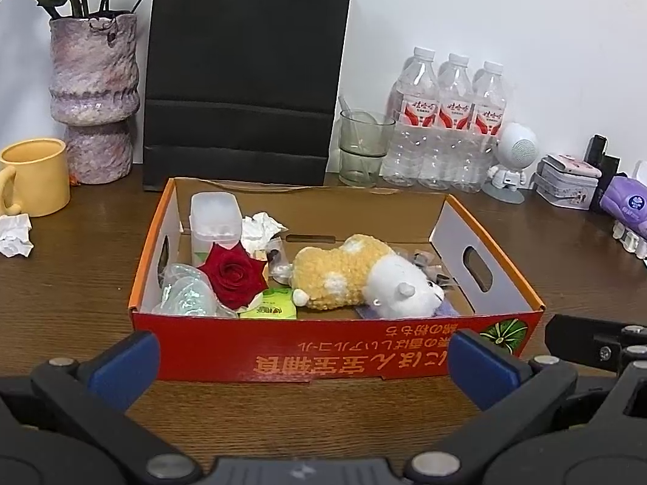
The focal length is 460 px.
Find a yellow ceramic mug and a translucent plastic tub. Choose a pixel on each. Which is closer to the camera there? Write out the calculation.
Yellow ceramic mug: at (34, 180), depth ≈ 48.8 cm
Translucent plastic tub: at (214, 213), depth ≈ 40.3 cm
Compare the depths: 40.3 < 48.8
Closer: translucent plastic tub
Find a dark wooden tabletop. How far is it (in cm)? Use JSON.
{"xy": [64, 301], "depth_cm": 38.8}
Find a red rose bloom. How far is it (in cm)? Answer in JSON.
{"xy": [236, 271], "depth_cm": 37.0}
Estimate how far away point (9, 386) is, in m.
0.08
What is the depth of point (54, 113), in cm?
54.9
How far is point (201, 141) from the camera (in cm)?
59.6
